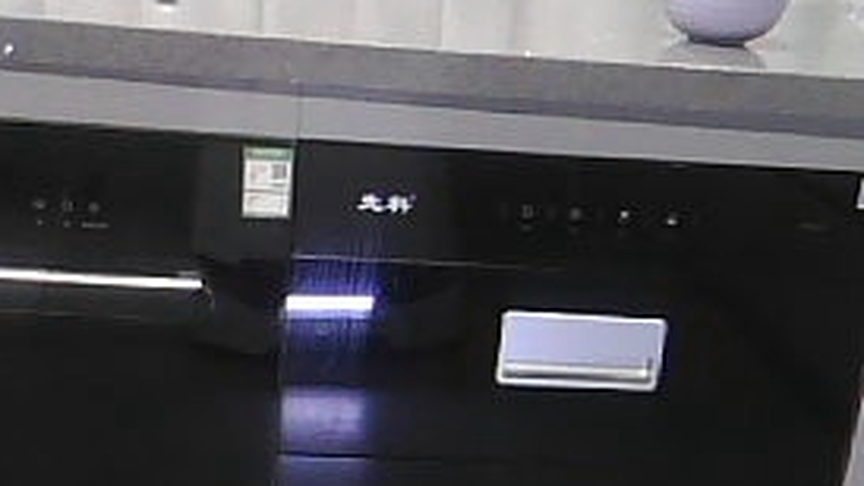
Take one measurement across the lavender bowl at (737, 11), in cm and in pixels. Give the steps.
Actual span: about 11.3 cm
Edges: (665, 7), (782, 14)
Span in pixels = sqrt((782 - 665)^2 + (14 - 7)^2) = 117 px
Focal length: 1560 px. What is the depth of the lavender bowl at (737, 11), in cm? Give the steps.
Depth = focal length * actual span / span in pixels = 1560 * 11.3 / 117 = 150.7 cm
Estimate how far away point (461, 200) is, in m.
1.462
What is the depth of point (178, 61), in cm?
137.5
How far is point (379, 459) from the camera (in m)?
1.562
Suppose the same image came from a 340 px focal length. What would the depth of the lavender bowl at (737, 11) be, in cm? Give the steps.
Depth = focal length * actual span / span in pixels = 340 * 11.3 / 117 = 32.8 cm
